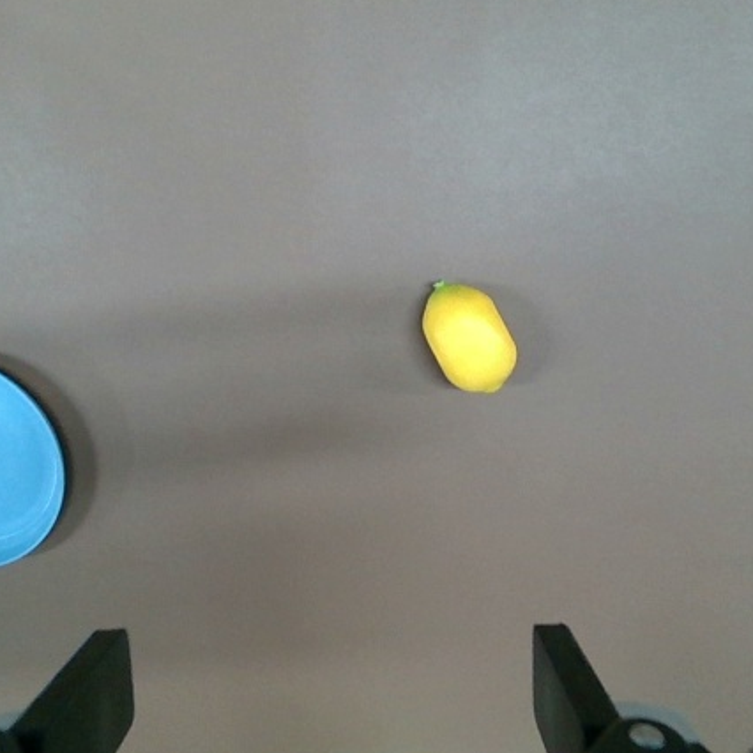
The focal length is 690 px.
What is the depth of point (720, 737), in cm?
61.8
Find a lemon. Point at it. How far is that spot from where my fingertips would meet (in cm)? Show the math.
Where the fingertips would meet: pixel (334, 635), depth ~ 16.4 cm
Lemon: pixel (463, 326), depth ~ 48.8 cm
Forward = object depth - fingertip depth = 48.8 - 16.4 = 32.4 cm
Right of the fingertips ~ 7.1 cm
Down from the fingertips ~ -10.3 cm
Straight-line distance = sqrt(forward**2 + right**2 + down**2) = sqrt(32.4**2 + 7.1**2 + (-10.3)**2) = 34.7 cm
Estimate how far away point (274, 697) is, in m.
0.649
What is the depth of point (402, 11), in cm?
49.2
